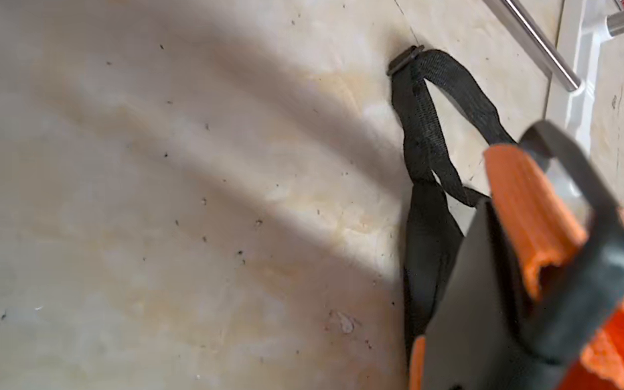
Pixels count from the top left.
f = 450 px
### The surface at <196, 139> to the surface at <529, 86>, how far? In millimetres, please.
344mm

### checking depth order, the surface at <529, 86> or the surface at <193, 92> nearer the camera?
the surface at <193, 92>

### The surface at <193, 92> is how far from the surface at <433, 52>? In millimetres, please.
171mm

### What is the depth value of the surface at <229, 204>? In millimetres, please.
273mm

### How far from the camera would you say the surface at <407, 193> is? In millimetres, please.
339mm

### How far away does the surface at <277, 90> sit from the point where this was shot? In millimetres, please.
294mm

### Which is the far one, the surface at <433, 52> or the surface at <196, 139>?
the surface at <433, 52>

